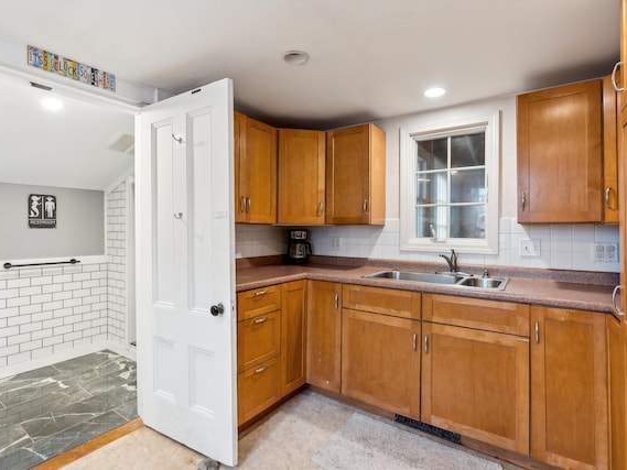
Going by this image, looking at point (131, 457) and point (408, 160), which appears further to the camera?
point (408, 160)

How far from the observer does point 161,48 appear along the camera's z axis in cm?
170

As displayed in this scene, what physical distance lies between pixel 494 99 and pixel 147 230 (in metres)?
2.56

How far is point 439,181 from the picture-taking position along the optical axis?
9.03 feet

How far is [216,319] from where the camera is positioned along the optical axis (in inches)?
69.6

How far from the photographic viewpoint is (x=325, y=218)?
2887 millimetres

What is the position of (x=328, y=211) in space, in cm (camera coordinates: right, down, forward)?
(13, -20, 288)

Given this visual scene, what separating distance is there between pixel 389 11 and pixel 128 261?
324 centimetres

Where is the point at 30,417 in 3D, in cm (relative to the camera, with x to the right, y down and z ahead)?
(-191, 123, 224)

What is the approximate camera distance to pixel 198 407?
1.88 meters

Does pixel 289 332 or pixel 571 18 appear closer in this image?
pixel 571 18

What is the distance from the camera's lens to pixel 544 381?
170 centimetres

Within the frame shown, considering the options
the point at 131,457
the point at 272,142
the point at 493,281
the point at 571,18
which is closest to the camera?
the point at 571,18

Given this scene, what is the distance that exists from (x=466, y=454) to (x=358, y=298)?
42.0 inches

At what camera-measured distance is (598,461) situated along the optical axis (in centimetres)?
160

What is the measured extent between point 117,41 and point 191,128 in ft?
1.65

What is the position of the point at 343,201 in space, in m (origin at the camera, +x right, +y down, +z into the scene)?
(0.25, -0.28, 2.80)

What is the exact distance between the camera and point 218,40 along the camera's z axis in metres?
1.63

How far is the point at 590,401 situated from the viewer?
1.61 m

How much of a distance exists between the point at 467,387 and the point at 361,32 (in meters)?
1.98

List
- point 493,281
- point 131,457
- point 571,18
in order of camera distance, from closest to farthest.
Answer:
point 571,18
point 131,457
point 493,281

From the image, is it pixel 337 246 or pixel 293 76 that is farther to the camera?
pixel 337 246

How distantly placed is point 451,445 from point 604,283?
1.37m
